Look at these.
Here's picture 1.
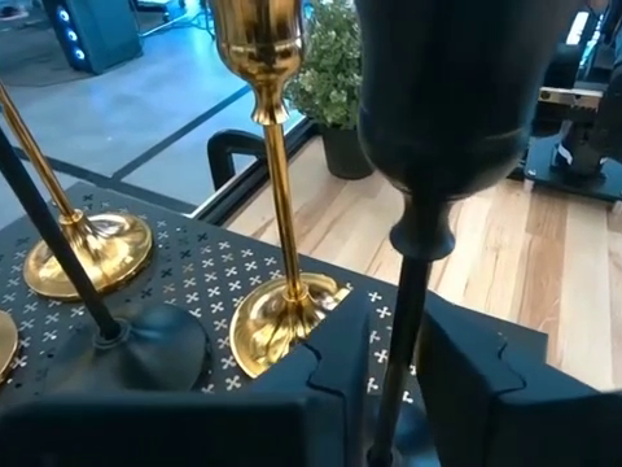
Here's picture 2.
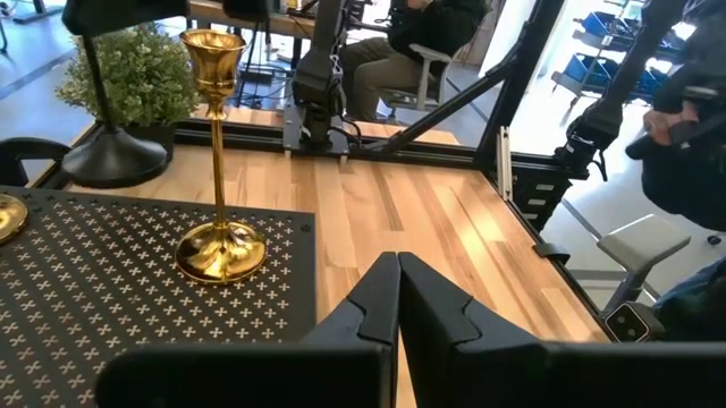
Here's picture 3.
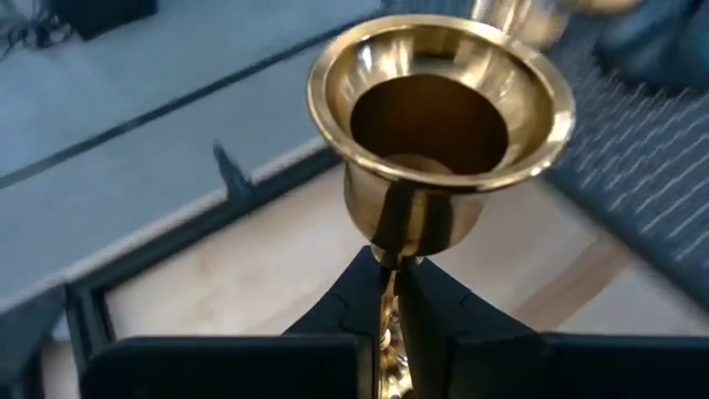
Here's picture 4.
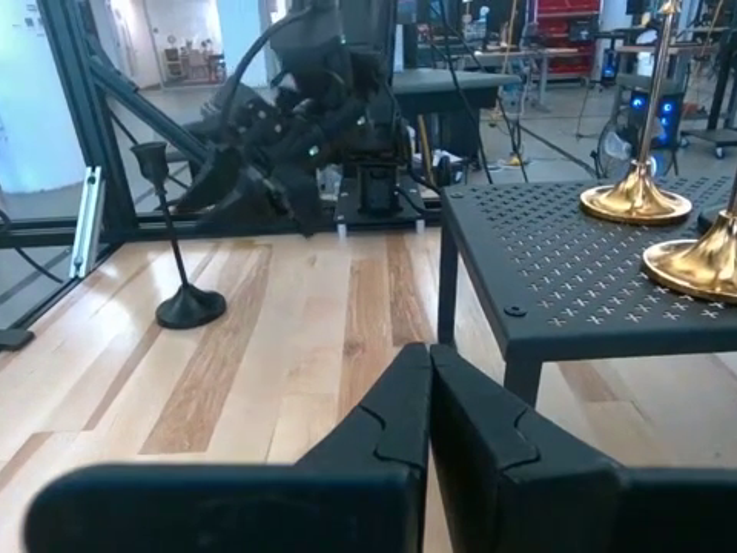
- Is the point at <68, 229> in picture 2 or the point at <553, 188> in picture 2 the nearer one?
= point at <68, 229> in picture 2
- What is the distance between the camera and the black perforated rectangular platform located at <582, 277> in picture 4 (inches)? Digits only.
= 9.2
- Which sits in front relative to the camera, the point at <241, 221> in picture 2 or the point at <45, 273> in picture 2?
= point at <45, 273> in picture 2
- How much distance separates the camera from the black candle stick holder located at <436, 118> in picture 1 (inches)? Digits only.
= 2.2
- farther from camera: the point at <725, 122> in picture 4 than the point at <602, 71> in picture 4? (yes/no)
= No.
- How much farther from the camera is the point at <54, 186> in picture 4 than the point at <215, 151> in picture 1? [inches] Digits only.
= 114.6
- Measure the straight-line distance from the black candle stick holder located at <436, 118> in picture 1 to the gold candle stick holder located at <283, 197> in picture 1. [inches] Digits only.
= 4.1
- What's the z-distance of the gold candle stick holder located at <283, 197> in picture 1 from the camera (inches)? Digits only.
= 6.1
